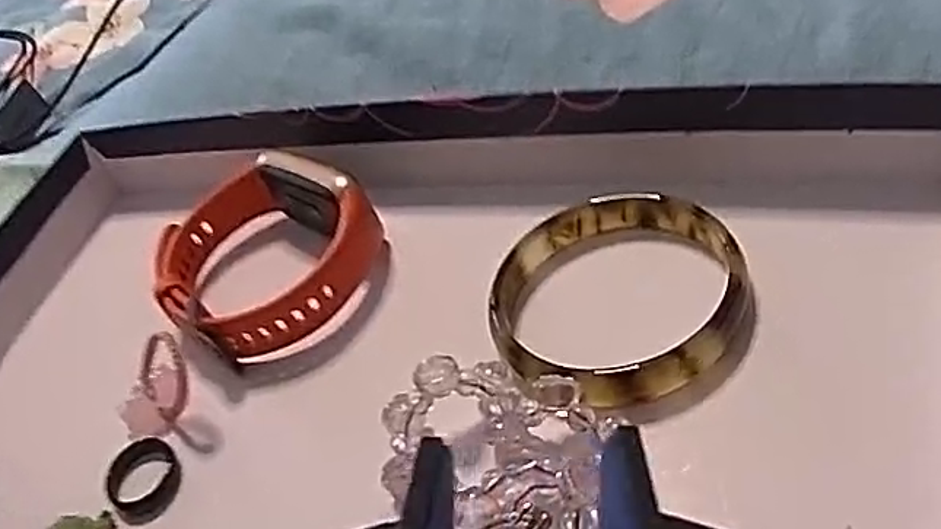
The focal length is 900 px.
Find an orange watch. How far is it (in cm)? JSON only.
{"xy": [317, 198], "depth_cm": 24.6}
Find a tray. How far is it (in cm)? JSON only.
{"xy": [861, 448], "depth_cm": 17.0}
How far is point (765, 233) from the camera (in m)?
0.219
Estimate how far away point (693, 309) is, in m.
0.207
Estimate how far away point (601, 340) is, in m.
0.208
